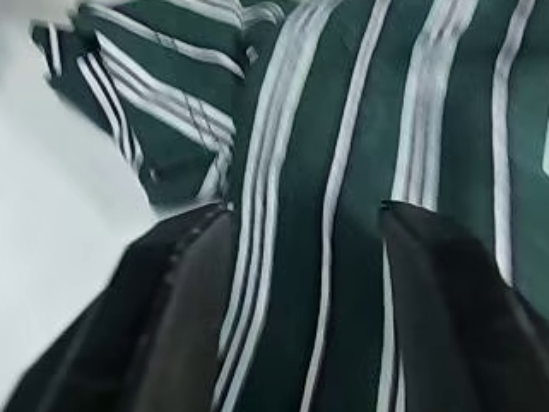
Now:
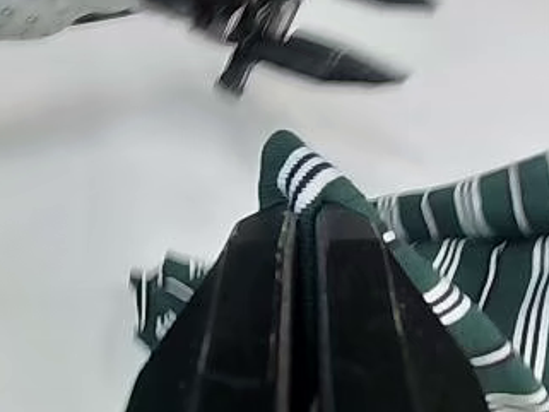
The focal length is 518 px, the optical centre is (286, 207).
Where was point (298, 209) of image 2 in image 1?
moved
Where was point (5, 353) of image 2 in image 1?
out of view
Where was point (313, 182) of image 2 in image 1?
moved
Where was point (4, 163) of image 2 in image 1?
out of view
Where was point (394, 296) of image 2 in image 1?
on the gripper
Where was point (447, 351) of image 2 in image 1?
on the gripper
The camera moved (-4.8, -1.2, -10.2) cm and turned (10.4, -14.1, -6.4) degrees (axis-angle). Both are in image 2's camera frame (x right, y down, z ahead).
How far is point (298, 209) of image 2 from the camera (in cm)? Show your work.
In image 1: it moved, so can't triangulate
Depth by eye ≈ 9.5 cm
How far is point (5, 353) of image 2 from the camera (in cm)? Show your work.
In image 1: out of view, so can't triangulate
Depth by eye ≈ 25.5 cm
